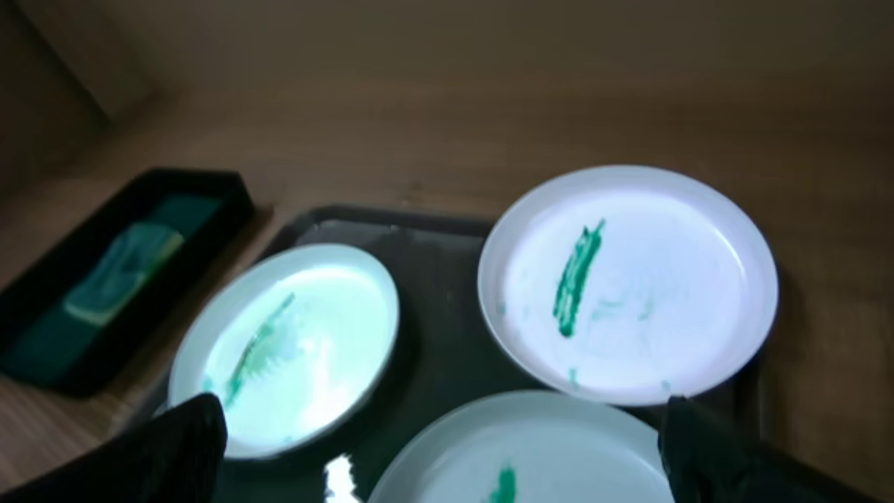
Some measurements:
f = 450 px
Question: Where does the tray near [426, 245] sit laterally compared with the fingertips? [cm] Reply in plain English.
Answer: Maybe 1.7cm left.

Question: how far sideways is the smeared plate near [632, 322] from the tool tip
[cm] Reply in plain English.
Answer: Roughly 12.4cm right.

Question: What's the z-distance of the smeared plate near [632, 322] from the camera? [cm] Reply in plain English.
Answer: I'd say 29.8cm.

Question: tcp to the tray near [426, 245] along the approach axis, how far
[cm] Reply in plain English.
Answer: That'd be 29.8cm.

